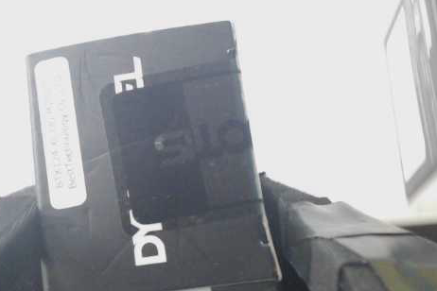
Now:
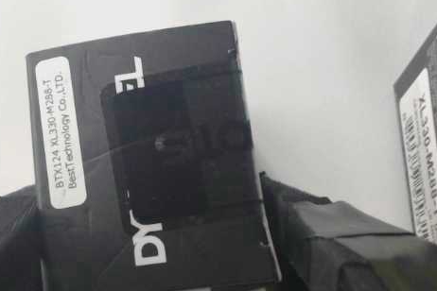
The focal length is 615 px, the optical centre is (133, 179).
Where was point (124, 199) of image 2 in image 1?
moved
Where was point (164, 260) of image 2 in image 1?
moved
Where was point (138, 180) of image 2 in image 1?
moved
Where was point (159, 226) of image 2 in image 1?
moved
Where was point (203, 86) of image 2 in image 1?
moved
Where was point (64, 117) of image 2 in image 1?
moved
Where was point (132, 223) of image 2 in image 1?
moved
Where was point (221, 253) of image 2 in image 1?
moved
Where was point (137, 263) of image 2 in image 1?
moved
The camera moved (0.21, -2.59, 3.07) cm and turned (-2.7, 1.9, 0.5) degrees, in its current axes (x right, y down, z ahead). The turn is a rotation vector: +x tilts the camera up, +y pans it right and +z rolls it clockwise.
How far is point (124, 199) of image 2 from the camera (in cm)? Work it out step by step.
Same point in image 1: it moved, so can't triangulate
Depth by eye ≈ 12.7 cm
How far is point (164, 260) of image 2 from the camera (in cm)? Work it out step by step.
Same point in image 1: it moved, so can't triangulate
Depth by eye ≈ 12.3 cm
